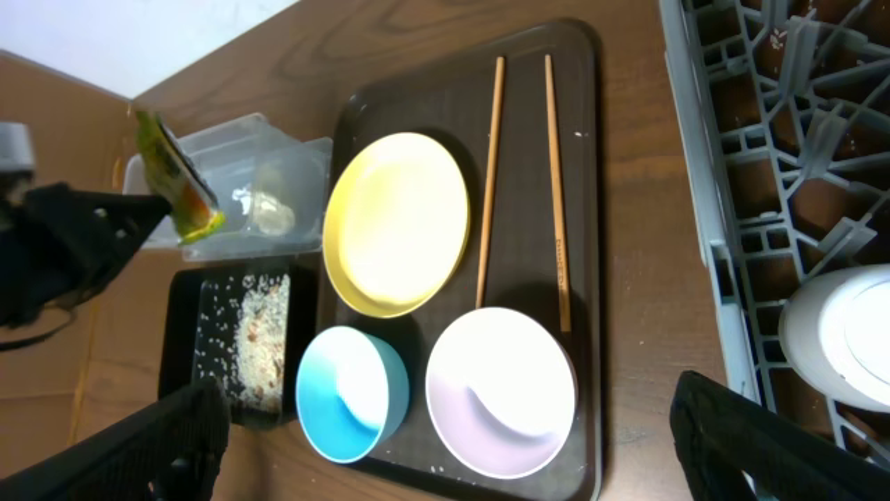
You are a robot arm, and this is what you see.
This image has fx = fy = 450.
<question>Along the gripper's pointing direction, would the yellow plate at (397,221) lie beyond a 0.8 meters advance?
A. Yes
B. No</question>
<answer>B</answer>
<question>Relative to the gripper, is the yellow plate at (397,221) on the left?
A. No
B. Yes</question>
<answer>B</answer>
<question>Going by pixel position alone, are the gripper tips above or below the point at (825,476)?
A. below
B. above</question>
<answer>B</answer>
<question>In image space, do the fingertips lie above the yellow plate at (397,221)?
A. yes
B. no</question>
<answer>B</answer>
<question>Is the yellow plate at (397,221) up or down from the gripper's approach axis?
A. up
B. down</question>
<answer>B</answer>
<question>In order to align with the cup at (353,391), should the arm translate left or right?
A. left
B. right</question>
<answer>A</answer>
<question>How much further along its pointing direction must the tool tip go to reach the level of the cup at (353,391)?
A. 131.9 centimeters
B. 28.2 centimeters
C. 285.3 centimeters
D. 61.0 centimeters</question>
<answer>B</answer>
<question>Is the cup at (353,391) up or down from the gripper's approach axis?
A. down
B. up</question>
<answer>A</answer>
